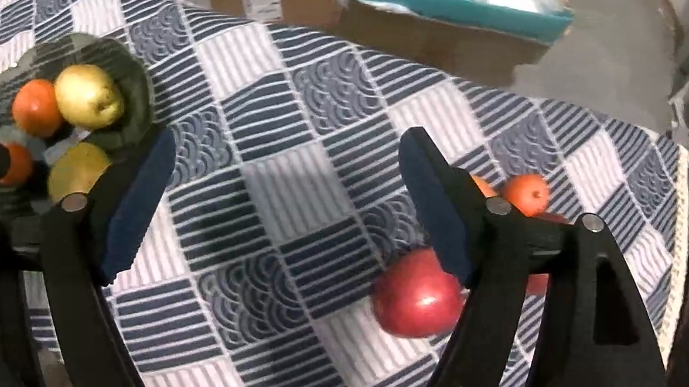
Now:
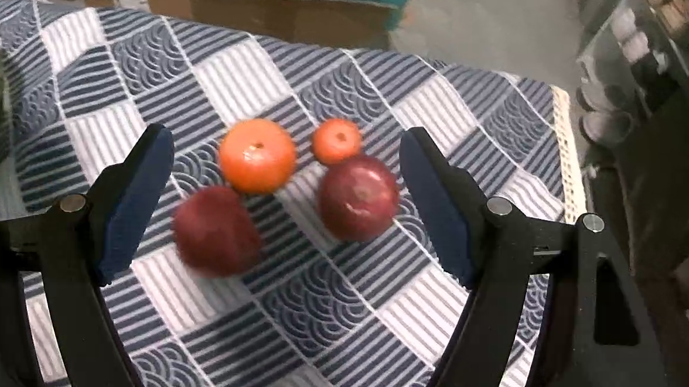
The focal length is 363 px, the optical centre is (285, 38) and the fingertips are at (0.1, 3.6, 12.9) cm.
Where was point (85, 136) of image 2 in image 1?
[265, 183]
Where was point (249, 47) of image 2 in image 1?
[448, 89]
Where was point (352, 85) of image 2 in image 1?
[536, 137]
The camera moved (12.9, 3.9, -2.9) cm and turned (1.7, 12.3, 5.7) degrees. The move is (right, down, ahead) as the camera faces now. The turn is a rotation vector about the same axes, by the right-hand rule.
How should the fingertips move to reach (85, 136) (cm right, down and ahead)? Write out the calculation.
Match in image 1: (265, 183)
Lens distortion: too large to triangulate
Depth by eye ≈ 30.2 cm
Right of the camera ≈ -19.3 cm
Down from the camera ≈ 9.4 cm
From the fingertips = (right, down, depth) − fingertips = (-19.3, 9.4, 30.2) − (0.1, 3.6, 12.9) = (-19.4, 5.8, 17.3) cm
Between the fingers? no
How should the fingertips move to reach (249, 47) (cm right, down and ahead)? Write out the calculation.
Match in image 1: (448, 89)
Lens distortion: too large to triangulate
Depth by eye ≈ 38.2 cm
Right of the camera = (x − centre x) × depth / focal length = (249 − 285) × 38.2 / 363 = -3.8 cm
Down from the camera = (y − centre y) × depth / focal length = (47 − 38) × 38.2 / 363 = 0.9 cm
From the fingertips = (right, down, depth) − fingertips = (-3.8, 0.9, 38.2) − (0.1, 3.6, 12.9) = (-3.9, -2.7, 25.3) cm
Between the fingers? no
